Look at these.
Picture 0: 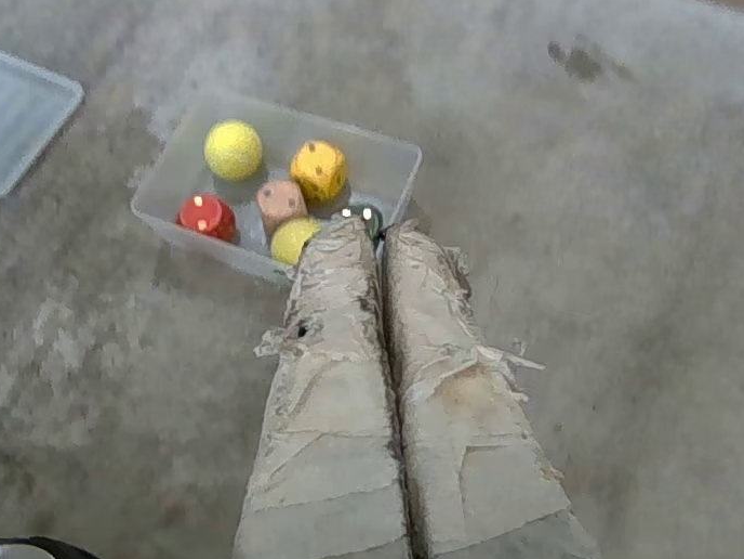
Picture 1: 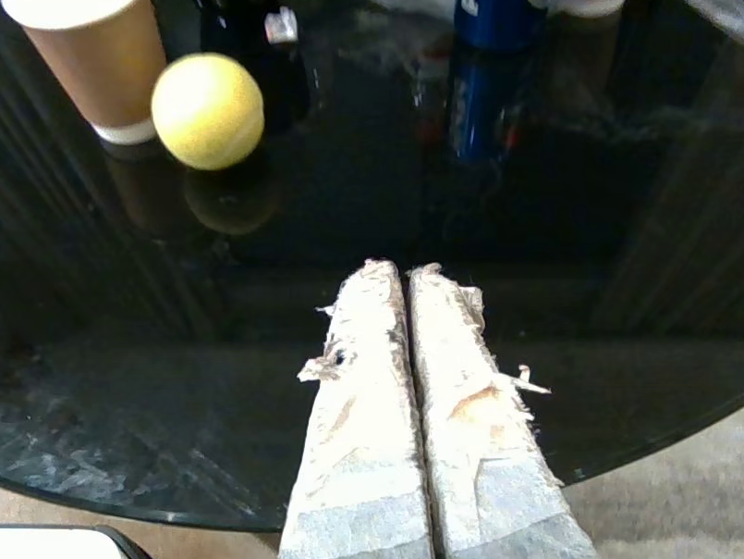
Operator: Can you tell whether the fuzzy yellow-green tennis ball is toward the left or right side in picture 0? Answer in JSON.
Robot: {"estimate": "left"}
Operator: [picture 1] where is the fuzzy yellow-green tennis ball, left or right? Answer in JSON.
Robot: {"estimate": "left"}
